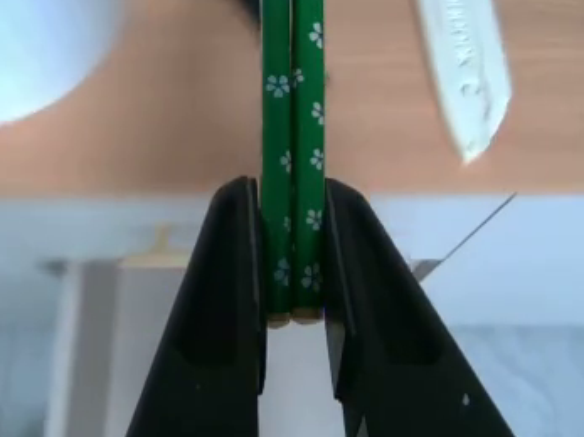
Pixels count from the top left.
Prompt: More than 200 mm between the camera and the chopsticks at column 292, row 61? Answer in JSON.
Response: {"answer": false}

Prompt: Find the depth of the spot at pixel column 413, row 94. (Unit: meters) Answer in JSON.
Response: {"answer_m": 0.339}

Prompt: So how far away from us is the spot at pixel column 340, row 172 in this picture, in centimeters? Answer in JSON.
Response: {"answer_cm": 31.9}

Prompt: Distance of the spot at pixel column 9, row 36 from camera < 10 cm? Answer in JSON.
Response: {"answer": false}

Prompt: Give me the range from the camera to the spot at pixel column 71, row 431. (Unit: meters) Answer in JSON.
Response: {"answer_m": 0.526}

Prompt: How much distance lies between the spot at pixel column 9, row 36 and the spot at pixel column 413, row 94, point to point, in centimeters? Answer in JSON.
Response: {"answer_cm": 23.0}

